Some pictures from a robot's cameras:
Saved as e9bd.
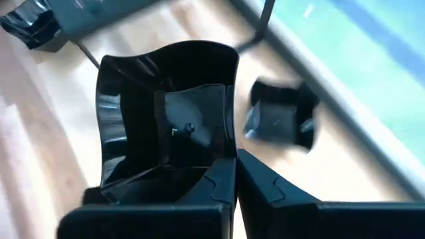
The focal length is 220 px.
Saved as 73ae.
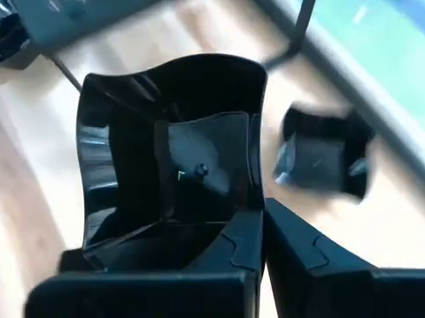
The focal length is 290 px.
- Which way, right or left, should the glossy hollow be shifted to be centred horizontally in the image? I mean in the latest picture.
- Left
